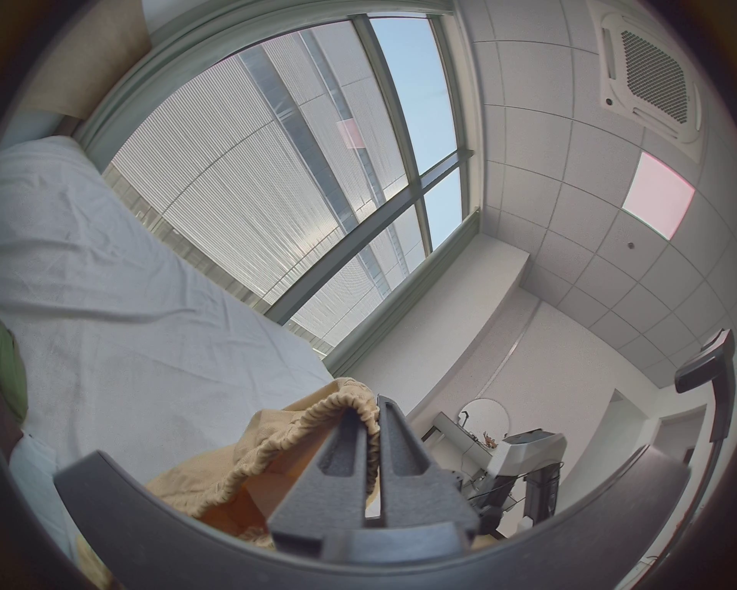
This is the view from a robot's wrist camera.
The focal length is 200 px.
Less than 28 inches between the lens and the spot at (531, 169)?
No.
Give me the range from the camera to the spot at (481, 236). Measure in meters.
2.587 meters or so.
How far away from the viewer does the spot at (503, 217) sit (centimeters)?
I'd estimate 214.1 centimeters.
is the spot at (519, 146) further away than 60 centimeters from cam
Yes.
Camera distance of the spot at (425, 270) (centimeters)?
I'd estimate 211.8 centimeters.
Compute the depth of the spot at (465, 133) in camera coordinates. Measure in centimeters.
The depth is 167.6 centimeters.
